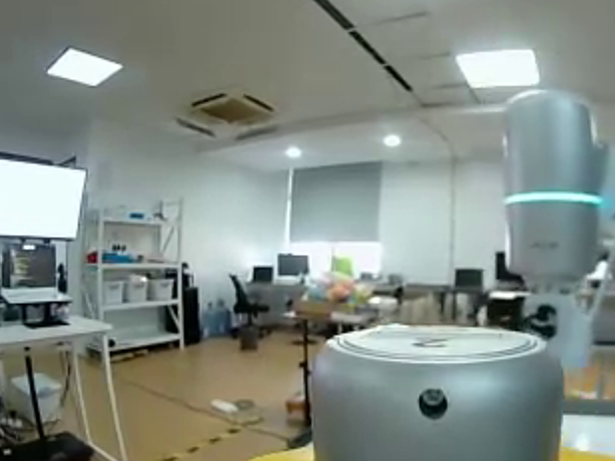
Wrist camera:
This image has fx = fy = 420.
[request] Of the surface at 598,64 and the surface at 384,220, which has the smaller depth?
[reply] The surface at 598,64.
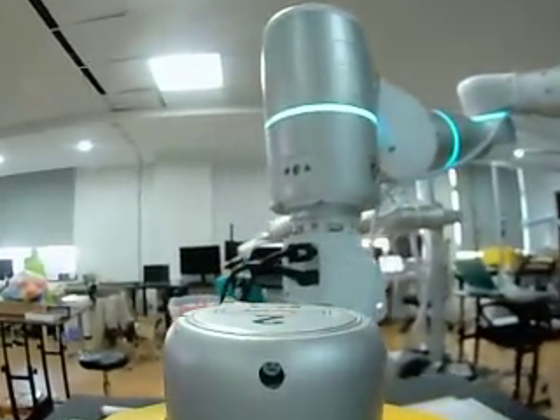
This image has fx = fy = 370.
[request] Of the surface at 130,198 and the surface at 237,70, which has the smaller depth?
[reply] The surface at 237,70.
